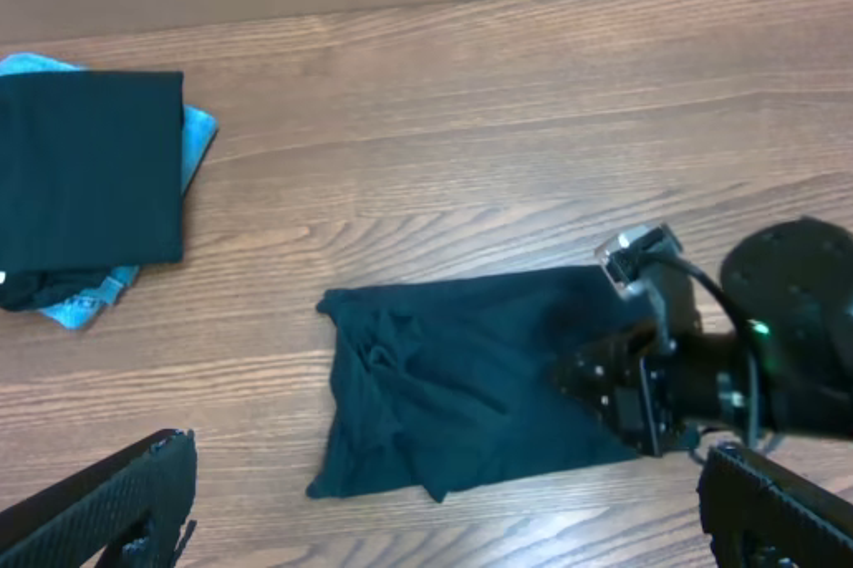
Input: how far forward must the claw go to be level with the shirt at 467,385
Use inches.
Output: Something like 12.3 in.
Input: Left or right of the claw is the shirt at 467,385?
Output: That's right.
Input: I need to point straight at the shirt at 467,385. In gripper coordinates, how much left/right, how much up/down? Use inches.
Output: The gripper should go 0.5 in to the right and 9.0 in down.
